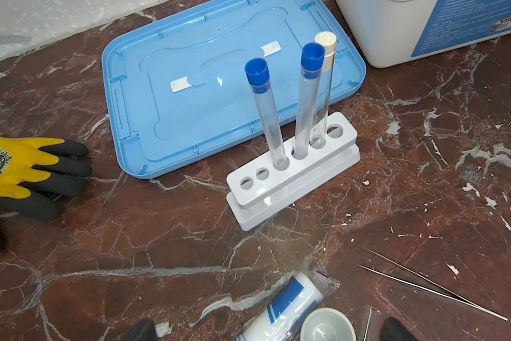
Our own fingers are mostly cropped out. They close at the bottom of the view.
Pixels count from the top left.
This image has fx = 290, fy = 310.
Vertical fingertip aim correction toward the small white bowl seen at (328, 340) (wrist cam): down
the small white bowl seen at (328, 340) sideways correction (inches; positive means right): +2.1
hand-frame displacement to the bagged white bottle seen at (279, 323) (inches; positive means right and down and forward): +0.5, +5.3, +4.2
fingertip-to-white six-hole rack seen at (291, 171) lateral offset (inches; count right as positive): +1.1
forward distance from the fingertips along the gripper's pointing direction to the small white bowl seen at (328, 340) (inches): 3.8
